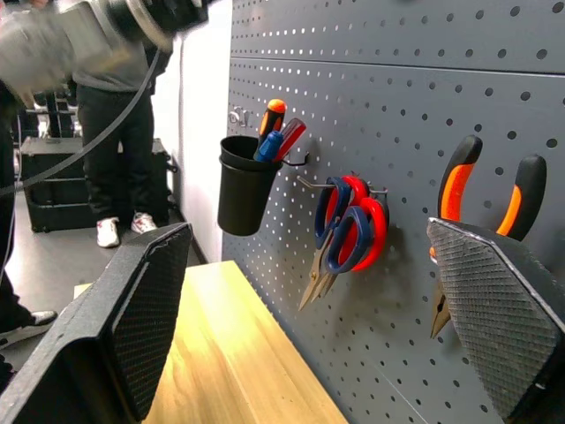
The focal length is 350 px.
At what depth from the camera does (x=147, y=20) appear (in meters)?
0.28

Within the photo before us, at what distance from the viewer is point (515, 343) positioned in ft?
0.22

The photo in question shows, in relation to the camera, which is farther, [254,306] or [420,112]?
[254,306]

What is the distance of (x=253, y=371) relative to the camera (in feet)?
1.55

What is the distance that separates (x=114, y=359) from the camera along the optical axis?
0.06 meters

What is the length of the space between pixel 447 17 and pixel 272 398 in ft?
1.44

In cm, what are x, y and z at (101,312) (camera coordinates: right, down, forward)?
(-3.1, 1.8, 6.1)

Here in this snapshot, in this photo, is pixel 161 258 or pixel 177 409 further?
pixel 177 409

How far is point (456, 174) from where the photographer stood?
0.683 feet

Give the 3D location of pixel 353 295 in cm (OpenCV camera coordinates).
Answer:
(8.1, 9.3, 38.3)

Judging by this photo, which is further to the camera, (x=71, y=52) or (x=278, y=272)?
(x=278, y=272)

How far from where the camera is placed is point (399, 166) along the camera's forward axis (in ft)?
1.00

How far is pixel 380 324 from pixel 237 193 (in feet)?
0.76

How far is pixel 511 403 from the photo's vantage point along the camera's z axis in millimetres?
70

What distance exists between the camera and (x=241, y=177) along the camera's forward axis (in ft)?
1.44

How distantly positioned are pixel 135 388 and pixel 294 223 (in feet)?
1.41

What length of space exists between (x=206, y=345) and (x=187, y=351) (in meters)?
0.03

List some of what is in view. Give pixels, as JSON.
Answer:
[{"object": "person", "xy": [110, 132]}]
